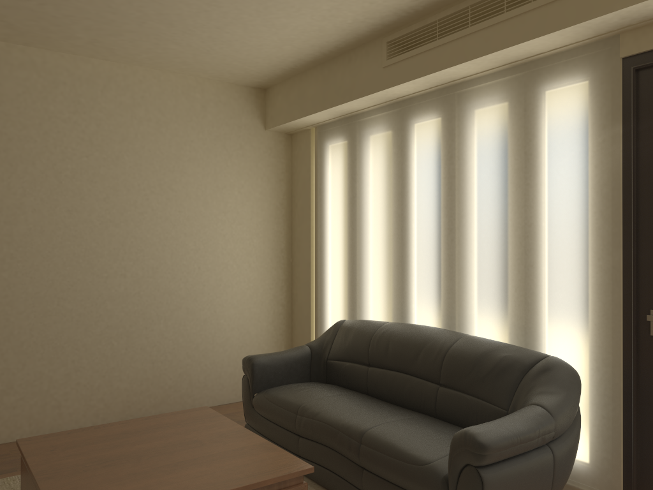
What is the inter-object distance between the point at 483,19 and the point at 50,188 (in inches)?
133

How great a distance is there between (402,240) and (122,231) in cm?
232

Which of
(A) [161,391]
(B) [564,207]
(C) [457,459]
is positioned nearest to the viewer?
(C) [457,459]

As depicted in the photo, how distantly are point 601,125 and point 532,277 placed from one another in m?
0.95

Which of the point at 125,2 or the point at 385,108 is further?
the point at 385,108

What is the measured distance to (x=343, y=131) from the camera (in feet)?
16.3

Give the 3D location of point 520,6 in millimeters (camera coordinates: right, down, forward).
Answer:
(1168, -1437, 3402)

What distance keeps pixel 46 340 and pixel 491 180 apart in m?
3.53

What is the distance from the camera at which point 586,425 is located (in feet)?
10.3

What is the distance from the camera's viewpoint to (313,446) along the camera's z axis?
3505 millimetres

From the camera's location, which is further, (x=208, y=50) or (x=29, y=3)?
(x=208, y=50)

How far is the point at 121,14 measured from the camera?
374 centimetres

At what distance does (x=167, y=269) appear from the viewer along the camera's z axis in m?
4.96

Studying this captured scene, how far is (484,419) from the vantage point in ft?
10.3

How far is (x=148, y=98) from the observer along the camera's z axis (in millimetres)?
4863

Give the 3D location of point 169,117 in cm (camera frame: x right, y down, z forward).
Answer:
(-138, -112, 497)

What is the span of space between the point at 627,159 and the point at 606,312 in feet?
2.69

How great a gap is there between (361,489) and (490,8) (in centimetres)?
285

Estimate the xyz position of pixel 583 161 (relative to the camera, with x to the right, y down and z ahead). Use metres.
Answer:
(1.43, -0.47, 3.15)

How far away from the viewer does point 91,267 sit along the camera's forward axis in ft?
15.1

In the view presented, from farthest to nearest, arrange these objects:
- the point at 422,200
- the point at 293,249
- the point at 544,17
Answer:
the point at 293,249 → the point at 422,200 → the point at 544,17

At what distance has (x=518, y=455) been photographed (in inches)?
104

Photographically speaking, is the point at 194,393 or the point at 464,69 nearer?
the point at 464,69
